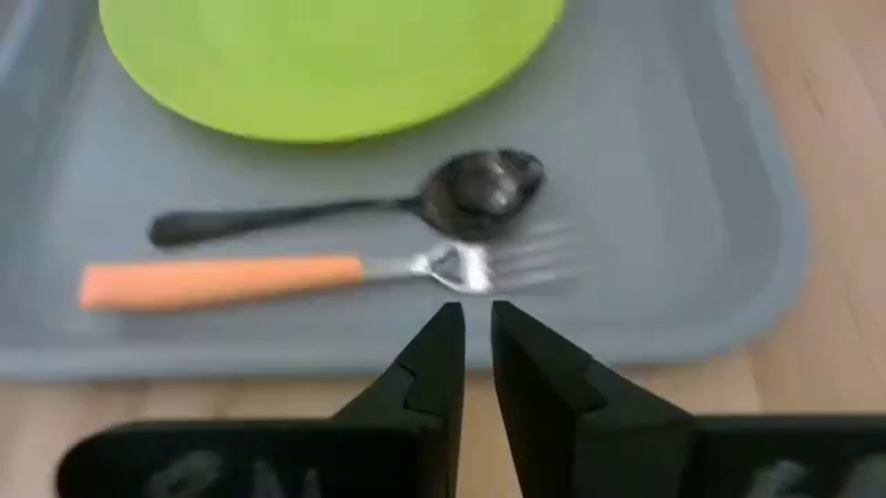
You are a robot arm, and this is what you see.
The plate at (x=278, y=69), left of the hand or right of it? left
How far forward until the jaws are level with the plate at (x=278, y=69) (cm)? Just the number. 14.7
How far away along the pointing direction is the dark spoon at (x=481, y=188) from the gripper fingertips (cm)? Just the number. 9.3
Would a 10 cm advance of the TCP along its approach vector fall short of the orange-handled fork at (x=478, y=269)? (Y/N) N
